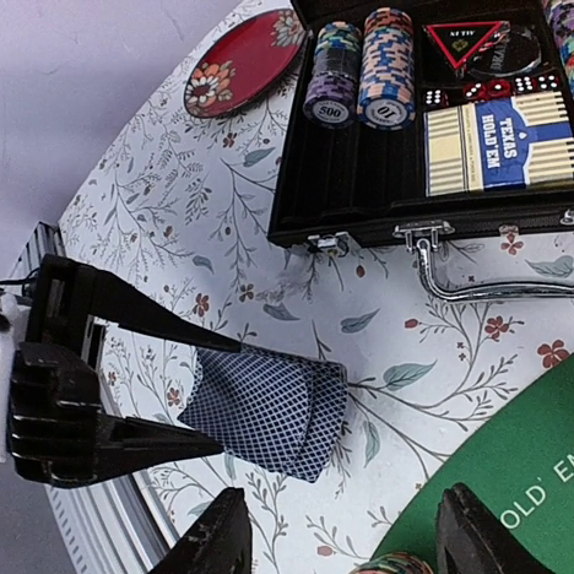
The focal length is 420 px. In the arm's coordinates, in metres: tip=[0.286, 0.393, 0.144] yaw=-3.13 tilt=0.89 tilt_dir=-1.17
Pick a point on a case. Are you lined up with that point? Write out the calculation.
Case: pixel (351, 183)
Spot straight below the gripper: (450, 468)
Offset right in the picture ≈ -0.045 m
Offset up in the picture ≈ 0.182 m
Picture right, in the arm's axes = (cos(yaw), sin(yaw)) = (cos(-3.13), sin(-3.13)) = (-1.000, -0.012)
Picture up, in the arm's axes = (-sin(yaw), cos(yaw)) = (0.012, -1.000)
Move = offset right × picture right + offset up × picture up = -0.045 × (-1.000, -0.012) + 0.182 × (0.012, -1.000) = (0.047, -0.181) m
Goal = tip + move = (0.286, 0.393) + (0.047, -0.181) = (0.333, 0.212) m
Distance to move = √(0.047² + (-0.181)²) = 0.187 m
Lined up (within 0.02 m)? 0.187 ≥ 0.02, so no
